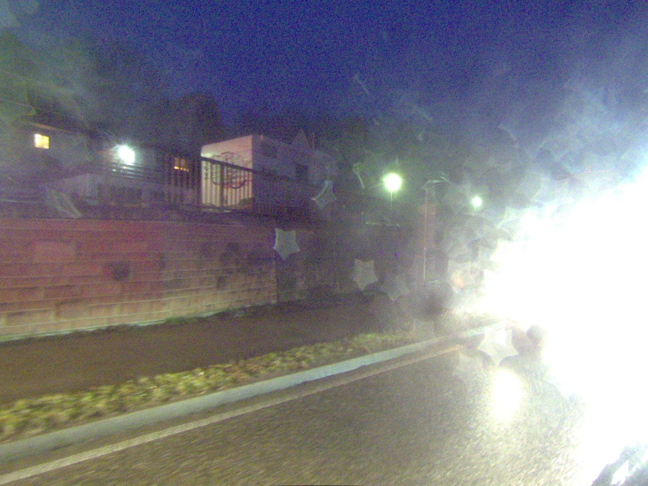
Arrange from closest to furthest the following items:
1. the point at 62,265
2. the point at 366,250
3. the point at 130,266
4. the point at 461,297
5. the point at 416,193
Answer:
1. the point at 62,265
2. the point at 130,266
3. the point at 461,297
4. the point at 366,250
5. the point at 416,193

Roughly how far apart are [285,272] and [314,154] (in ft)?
21.7

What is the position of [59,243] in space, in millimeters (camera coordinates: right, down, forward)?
(-3667, 6, 5519)

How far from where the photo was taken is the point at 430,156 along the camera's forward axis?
6428cm

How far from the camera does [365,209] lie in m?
14.1

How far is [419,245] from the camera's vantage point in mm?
11926

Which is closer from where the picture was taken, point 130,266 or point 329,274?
point 130,266

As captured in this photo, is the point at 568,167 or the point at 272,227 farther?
the point at 568,167

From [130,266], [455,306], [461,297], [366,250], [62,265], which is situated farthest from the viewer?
[366,250]

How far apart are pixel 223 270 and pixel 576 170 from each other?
74.5 feet

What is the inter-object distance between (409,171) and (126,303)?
62.8 m

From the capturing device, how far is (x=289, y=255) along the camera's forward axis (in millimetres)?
9582

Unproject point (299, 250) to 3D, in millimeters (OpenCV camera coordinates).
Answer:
(-598, 193, 10011)

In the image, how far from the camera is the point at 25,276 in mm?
5293

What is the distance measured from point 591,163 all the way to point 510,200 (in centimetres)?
3502

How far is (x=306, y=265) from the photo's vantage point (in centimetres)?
1011

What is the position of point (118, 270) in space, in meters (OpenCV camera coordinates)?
(-3.08, 0.40, 5.97)

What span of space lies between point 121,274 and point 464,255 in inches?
918

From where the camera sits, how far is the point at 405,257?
16.5m

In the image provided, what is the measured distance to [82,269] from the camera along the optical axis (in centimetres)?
571

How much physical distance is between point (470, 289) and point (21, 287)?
10.4m

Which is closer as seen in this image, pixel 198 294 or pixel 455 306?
pixel 198 294

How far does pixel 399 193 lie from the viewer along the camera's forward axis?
5537 cm
